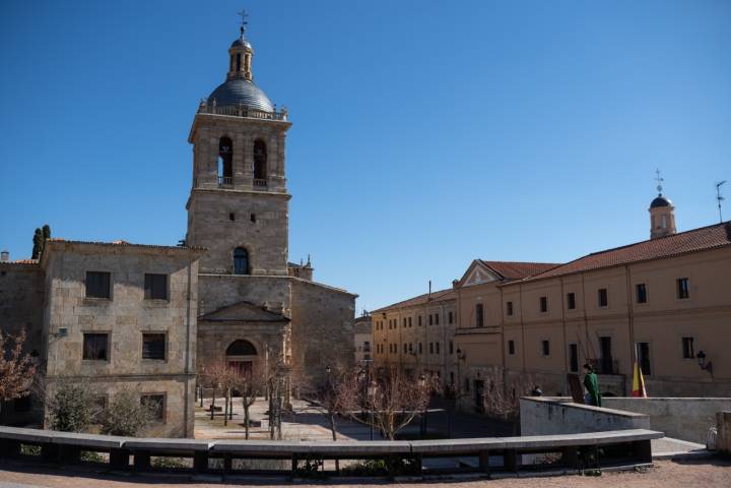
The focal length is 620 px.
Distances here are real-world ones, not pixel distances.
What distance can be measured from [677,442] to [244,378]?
2521cm

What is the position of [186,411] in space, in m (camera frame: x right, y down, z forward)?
(-7.23, 6.74, 25.09)

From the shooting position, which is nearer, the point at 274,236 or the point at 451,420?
the point at 451,420

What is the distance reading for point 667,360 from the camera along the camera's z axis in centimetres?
2828

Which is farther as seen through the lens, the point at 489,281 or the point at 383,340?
the point at 383,340

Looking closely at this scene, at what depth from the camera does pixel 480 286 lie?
45125 mm

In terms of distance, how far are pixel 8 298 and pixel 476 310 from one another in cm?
3025

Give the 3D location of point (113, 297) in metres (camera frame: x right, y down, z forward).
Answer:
(-9.93, 2.10, 24.47)

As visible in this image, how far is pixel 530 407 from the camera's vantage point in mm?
15047

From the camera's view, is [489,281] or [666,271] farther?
[489,281]

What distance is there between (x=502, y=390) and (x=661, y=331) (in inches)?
471

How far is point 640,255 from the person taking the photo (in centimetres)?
3156

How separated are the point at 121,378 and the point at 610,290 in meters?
23.8

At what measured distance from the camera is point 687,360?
27.1m

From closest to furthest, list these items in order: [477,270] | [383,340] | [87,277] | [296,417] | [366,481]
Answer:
[366,481]
[87,277]
[296,417]
[477,270]
[383,340]

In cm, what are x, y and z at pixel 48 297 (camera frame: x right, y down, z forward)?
(-1317, 221, 2581)

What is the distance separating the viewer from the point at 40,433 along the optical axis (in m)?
9.52

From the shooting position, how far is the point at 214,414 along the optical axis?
121ft

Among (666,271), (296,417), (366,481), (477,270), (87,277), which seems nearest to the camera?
(366,481)

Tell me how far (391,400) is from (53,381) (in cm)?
1268

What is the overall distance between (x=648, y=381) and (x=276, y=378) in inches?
721

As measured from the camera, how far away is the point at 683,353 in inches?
1080

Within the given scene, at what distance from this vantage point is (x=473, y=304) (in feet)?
153
